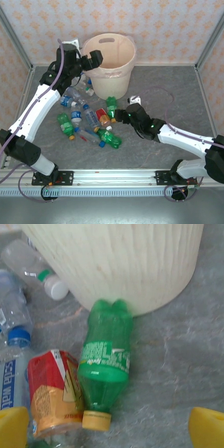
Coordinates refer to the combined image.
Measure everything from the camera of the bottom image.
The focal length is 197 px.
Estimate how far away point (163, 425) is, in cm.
22.0
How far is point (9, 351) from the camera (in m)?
0.266
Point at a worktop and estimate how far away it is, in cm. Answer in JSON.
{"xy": [207, 349], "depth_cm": 24.5}
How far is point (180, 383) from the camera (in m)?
0.236
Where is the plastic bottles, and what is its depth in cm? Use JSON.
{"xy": [105, 359], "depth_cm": 21.3}
